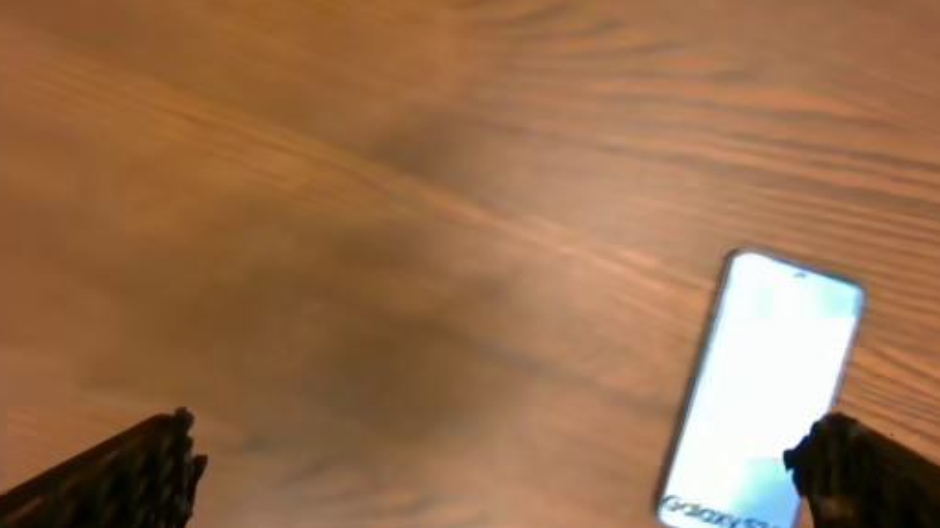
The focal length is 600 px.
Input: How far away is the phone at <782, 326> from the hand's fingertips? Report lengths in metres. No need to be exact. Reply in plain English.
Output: Straight-line range from the fingertips to the phone at <782, 326>: 0.28 metres.
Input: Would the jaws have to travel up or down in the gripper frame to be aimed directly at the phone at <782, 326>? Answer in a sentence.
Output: In the gripper frame, pointing straight at the phone at <782, 326> requires the gripper to move down.
